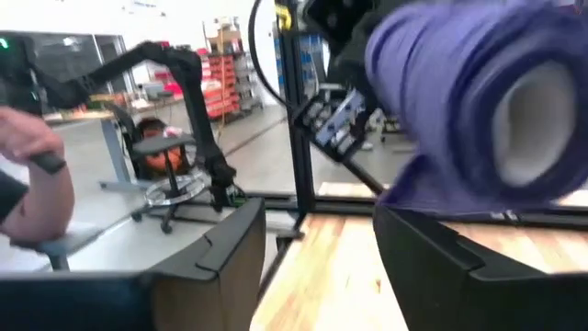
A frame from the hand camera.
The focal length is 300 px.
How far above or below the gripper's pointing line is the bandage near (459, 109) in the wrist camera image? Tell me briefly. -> Target offset 44 millimetres up.
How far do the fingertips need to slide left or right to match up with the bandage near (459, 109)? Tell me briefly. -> Probably 26 millimetres right.
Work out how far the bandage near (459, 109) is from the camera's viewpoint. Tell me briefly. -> 65 millimetres from the camera.
